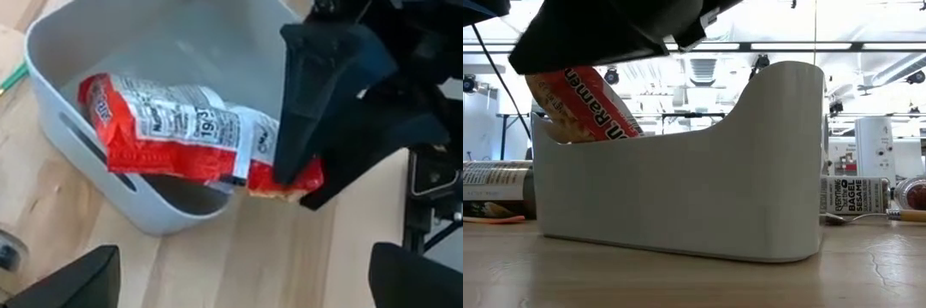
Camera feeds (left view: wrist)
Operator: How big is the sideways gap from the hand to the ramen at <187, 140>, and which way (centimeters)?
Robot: left 1.8 cm
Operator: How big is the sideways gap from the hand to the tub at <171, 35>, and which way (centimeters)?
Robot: left 3.6 cm
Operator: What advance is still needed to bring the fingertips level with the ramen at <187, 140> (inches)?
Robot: 4.5 in
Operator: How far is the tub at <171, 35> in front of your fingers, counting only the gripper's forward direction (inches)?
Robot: 11.0 in
